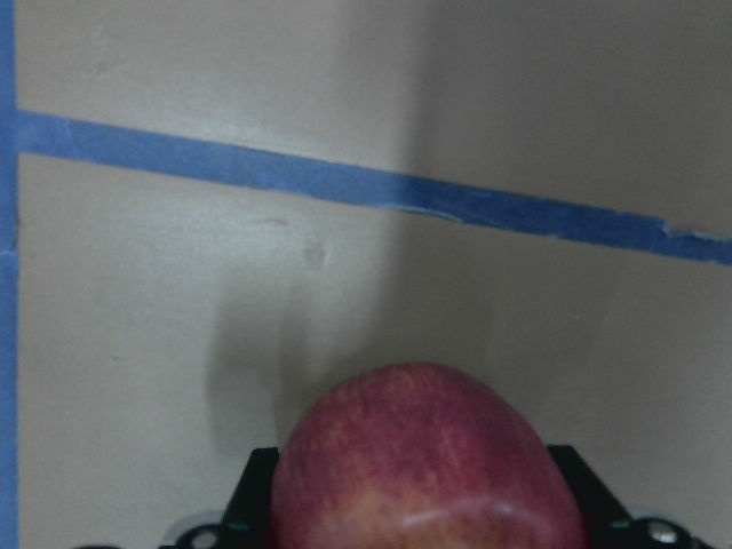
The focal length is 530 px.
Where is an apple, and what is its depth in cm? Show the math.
Location: (410, 456)
Endpoints: (281, 455), (549, 455)
Apparent size = 549 − 281 = 268 px
Physical size ≈ 6.6 cm
Distance from the camera = focal length × physical size ÷ apparent size = 530 × 6.6 ÷ 268 = 13.1 cm
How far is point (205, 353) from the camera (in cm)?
14.7
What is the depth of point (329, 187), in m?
0.136
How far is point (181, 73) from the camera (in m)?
0.127
